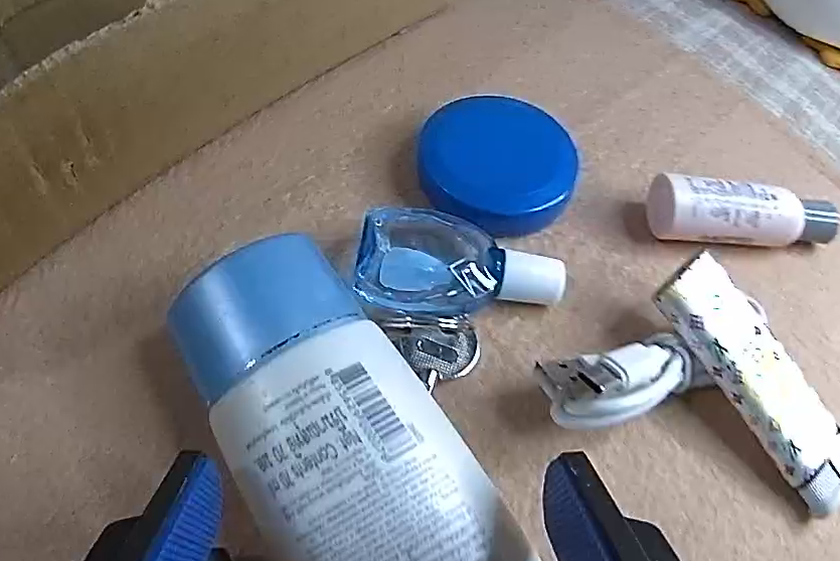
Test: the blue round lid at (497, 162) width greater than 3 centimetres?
yes
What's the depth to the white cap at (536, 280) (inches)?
about 6.3 inches
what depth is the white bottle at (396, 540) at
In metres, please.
about 0.112 metres
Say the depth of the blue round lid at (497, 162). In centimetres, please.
about 17.8 centimetres
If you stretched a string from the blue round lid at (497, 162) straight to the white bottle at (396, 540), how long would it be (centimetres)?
about 11.3 centimetres
